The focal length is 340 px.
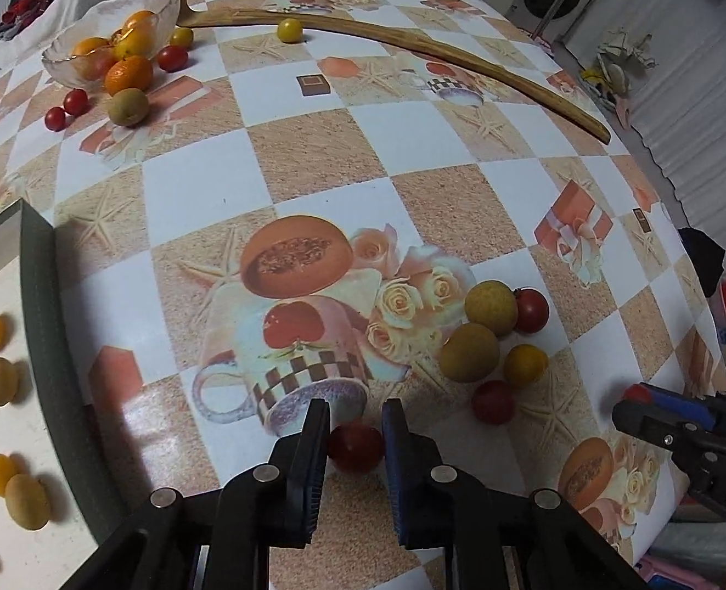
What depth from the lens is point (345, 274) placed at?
0.158 metres

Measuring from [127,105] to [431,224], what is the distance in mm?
201

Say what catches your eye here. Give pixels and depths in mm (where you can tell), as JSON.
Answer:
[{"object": "yellow tomato", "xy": [290, 31]}, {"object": "red cherry tomato", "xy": [356, 448], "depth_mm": 109}, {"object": "glass bowl", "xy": [79, 65]}, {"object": "long curved wooden stick", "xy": [410, 40], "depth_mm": 235}]

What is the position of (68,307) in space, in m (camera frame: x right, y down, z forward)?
(-0.149, 0.003, 0.124)

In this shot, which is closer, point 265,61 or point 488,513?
point 488,513

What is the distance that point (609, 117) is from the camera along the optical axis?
149.0 cm

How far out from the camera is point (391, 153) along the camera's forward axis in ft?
0.621

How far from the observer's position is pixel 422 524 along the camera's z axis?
6.1cm

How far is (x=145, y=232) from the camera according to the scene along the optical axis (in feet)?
0.475

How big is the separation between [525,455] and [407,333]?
0.297ft

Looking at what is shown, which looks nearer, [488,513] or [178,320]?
[488,513]

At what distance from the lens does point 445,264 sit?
17.1 centimetres

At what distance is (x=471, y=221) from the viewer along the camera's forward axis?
185mm

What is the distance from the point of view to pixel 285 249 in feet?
0.512

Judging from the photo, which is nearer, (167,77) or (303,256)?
(303,256)

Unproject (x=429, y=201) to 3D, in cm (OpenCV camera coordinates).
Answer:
(3.7, -5.3, 18.3)

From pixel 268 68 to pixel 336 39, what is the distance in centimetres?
7.6

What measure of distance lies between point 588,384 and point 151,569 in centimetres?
21.8
